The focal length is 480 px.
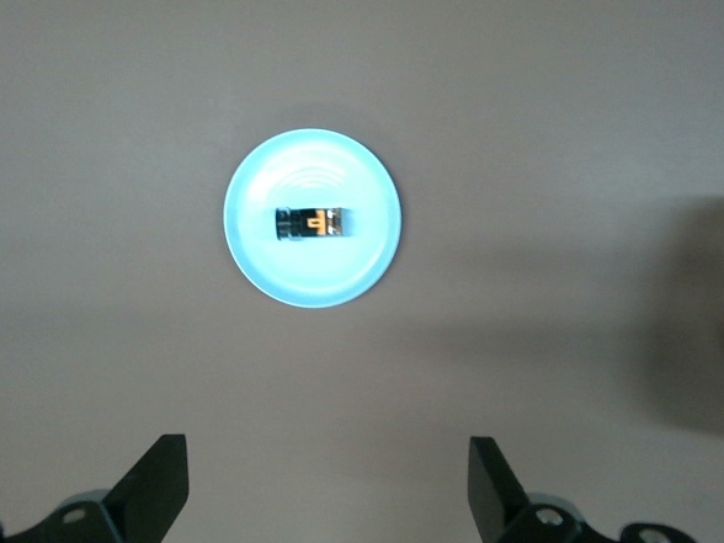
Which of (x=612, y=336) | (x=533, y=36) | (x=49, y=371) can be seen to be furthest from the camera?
(x=49, y=371)

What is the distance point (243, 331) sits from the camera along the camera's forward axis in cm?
53.8

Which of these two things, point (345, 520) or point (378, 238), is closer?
point (378, 238)

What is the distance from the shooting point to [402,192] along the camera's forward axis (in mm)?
507

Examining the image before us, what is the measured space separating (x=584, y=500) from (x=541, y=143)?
1.331 feet

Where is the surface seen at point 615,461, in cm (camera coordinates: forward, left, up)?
(53.4, -28.7, -21.5)

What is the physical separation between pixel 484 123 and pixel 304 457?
0.42 m

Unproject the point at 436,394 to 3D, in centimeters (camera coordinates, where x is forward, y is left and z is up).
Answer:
(53.5, -8.4, -13.9)

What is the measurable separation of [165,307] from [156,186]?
13.5cm

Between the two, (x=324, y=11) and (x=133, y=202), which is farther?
(x=133, y=202)

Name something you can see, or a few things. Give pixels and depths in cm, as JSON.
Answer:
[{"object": "plate", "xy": [254, 259], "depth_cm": 51.9}]

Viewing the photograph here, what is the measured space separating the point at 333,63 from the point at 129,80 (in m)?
0.22

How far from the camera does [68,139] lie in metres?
0.52

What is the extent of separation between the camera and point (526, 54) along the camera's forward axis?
0.48m

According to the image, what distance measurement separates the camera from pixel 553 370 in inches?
20.61

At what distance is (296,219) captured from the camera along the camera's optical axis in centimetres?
48.5

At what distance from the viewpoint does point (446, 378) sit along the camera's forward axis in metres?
0.53

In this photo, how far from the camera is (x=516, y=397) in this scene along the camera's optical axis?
1.739 feet
